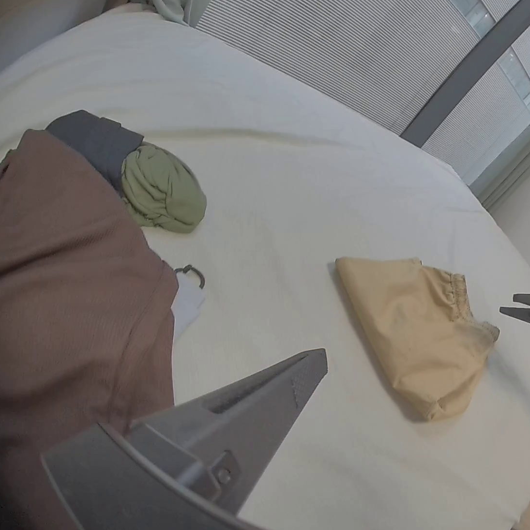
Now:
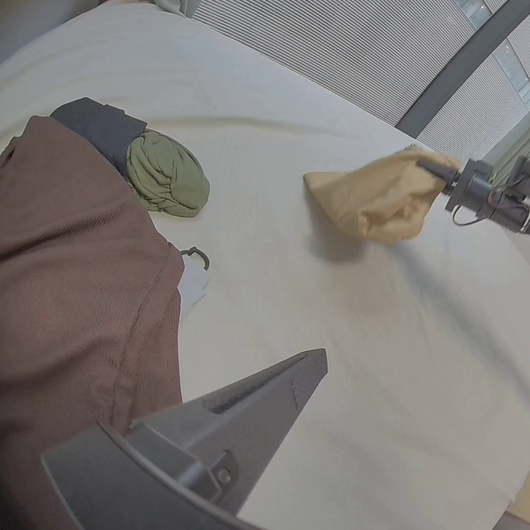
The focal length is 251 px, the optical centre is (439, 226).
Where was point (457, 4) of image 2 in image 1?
[461, 12]
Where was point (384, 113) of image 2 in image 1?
[390, 123]
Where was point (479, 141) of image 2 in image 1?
[484, 149]
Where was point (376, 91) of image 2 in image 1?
[381, 101]
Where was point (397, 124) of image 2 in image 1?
[402, 133]
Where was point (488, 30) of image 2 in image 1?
[492, 38]
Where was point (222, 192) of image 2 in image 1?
[220, 207]
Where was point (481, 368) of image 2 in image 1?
[485, 385]
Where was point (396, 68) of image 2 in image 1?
[400, 78]
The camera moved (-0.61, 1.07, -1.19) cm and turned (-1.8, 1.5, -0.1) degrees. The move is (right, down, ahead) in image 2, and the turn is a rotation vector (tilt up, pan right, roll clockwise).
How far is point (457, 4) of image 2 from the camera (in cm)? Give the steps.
In image 1: (461, 12)
Lens distortion: too large to triangulate
Depth by eye ≈ 111.7 cm
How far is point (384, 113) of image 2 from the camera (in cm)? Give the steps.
In image 1: (390, 123)
Lens distortion: too large to triangulate
Depth by eye ≈ 145.7 cm
